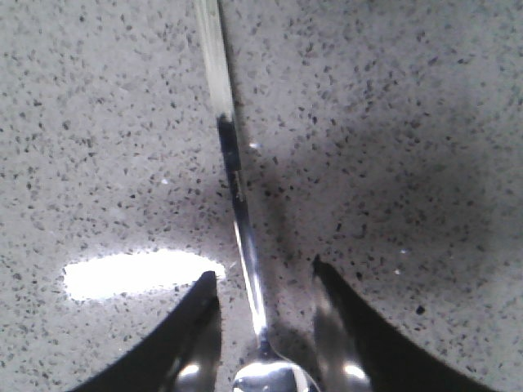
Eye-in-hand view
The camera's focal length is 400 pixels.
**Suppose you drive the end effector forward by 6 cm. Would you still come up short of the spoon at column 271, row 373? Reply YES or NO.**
NO

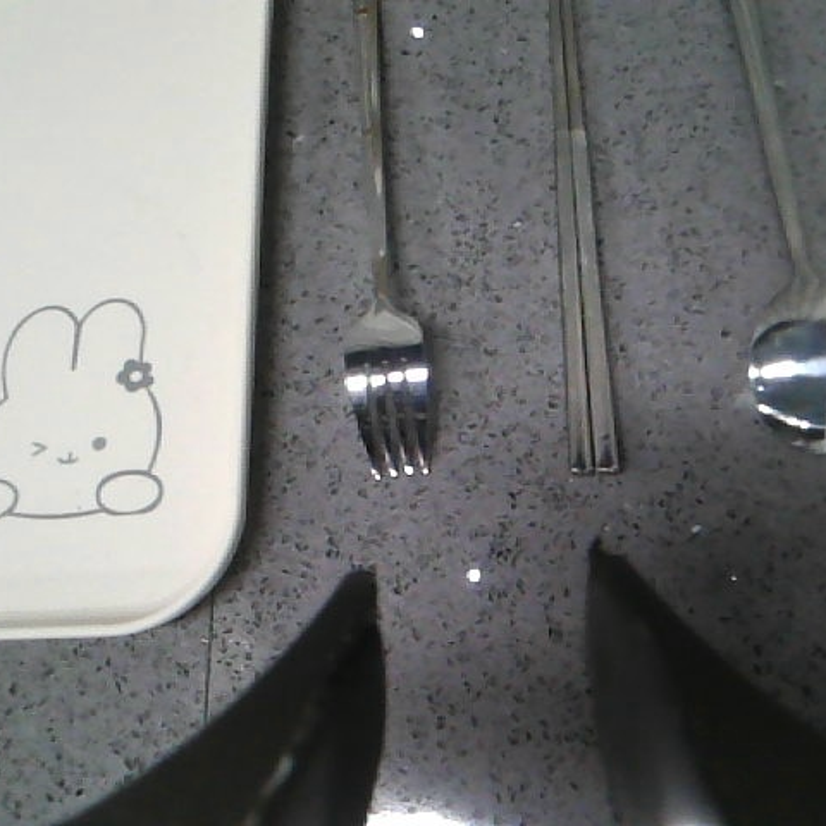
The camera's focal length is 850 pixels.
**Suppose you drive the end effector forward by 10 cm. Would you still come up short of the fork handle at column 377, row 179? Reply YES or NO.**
YES

